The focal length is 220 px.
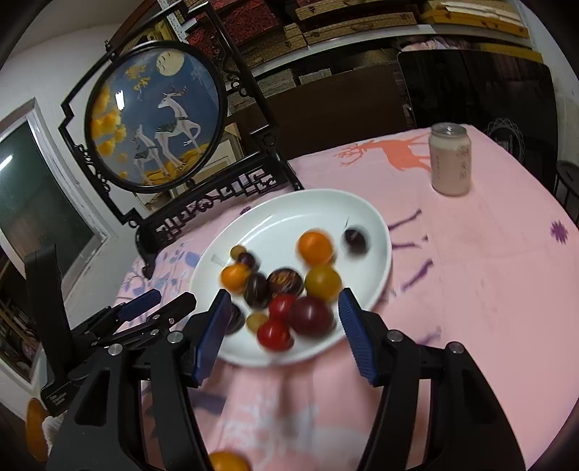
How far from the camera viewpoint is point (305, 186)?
0.422 meters

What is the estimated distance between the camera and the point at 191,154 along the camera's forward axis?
379 mm

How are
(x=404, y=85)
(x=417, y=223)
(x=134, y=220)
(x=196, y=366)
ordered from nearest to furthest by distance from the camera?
(x=196, y=366) < (x=417, y=223) < (x=134, y=220) < (x=404, y=85)

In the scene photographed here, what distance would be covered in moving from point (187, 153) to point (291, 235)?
258mm

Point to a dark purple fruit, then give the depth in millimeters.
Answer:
(311, 314), 173 millimeters

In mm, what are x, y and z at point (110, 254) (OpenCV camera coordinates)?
(-1045, 108, 1017)

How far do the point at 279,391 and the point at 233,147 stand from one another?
1.149m

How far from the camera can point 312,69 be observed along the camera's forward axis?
0.849 meters

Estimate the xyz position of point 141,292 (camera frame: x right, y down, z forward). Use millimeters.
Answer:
(-318, 123, 404)

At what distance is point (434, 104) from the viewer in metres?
0.669

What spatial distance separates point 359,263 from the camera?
234 millimetres

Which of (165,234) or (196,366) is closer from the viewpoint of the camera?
(196,366)

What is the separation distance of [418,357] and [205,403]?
0.741 feet

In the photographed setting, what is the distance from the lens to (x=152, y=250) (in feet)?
1.518

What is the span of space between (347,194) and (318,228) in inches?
2.41

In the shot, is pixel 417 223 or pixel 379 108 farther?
pixel 379 108

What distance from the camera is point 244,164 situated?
0.410m

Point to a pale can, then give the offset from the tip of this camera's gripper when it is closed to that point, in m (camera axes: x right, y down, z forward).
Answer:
[451,159], offset (0.208, -0.134, 0.084)

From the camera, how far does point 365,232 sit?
247 millimetres
